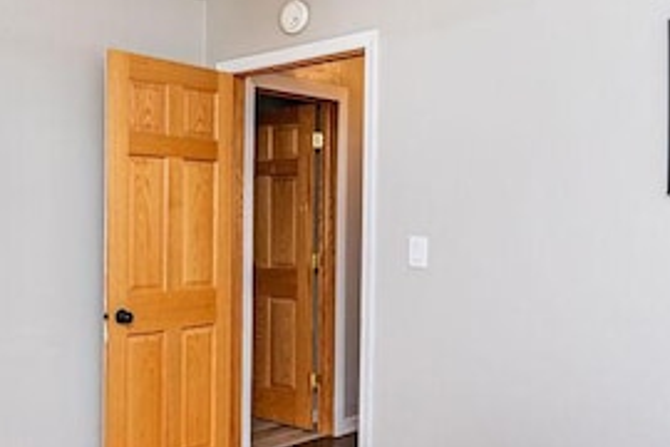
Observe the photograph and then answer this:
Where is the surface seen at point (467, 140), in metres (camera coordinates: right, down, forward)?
(0.45, -0.29, 3.04)

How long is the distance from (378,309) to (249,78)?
4.50ft

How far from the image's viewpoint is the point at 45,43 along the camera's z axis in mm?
3148

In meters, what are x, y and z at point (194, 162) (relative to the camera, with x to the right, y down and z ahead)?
(-0.64, -0.28, 3.53)

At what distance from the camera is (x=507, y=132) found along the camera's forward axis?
2.96 meters

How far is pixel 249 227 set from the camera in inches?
159

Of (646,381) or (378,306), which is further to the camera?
(378,306)

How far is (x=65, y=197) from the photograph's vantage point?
3230 mm

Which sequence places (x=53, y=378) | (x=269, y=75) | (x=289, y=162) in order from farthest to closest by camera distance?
(x=289, y=162)
(x=269, y=75)
(x=53, y=378)

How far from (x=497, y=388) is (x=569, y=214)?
0.65m

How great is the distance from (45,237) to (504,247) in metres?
1.80

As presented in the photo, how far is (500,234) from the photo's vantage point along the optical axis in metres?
2.96

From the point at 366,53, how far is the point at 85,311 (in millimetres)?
1608

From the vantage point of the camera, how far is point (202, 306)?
3564 mm

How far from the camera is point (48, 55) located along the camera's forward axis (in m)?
3.16

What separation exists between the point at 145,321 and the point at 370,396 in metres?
0.99

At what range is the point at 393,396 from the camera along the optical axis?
3203 mm

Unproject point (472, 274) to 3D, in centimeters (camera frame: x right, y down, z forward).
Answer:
(47, 19, 302)

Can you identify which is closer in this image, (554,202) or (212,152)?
(554,202)

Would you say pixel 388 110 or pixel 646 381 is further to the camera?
pixel 388 110

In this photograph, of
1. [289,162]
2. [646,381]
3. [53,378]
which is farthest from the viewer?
[289,162]

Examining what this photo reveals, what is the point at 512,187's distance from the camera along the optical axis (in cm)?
294

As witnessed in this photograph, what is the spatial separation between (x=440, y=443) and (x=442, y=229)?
0.80 metres
